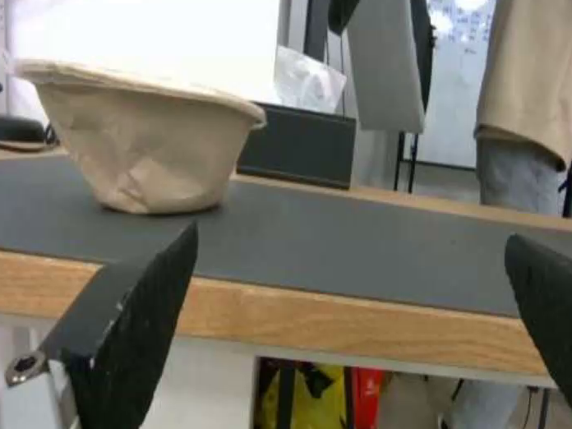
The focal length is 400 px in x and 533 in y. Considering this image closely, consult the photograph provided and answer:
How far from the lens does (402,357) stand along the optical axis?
0.209 m

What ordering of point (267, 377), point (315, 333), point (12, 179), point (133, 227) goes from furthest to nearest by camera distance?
point (267, 377) > point (12, 179) > point (133, 227) > point (315, 333)

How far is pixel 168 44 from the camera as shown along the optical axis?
854 mm

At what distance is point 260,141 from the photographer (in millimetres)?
694

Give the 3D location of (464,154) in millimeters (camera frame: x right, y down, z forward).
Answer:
(1265, -321, 2746)

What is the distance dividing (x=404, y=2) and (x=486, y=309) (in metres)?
1.688

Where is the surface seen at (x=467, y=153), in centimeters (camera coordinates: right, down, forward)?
(128.2, -32.5, 274.3)

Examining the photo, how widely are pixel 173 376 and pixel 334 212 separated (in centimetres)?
66.3

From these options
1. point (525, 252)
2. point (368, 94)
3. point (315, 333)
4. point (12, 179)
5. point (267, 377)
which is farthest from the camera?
point (368, 94)

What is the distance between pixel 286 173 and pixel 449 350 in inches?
20.04

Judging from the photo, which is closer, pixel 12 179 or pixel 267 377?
pixel 12 179

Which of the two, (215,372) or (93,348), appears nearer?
(93,348)

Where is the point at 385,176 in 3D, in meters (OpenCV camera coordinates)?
(0.724, -0.207, 2.870)

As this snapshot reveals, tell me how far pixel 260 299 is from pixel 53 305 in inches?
4.16

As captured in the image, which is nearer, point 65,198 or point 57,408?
point 57,408

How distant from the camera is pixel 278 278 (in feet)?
0.727

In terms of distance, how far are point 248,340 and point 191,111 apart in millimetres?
133

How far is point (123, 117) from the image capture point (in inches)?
10.37

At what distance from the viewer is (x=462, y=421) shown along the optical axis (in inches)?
52.49

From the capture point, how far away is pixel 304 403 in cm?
113.6

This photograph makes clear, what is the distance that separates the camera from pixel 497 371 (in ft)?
0.686

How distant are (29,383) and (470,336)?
0.654ft

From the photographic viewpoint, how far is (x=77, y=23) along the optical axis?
0.853 meters
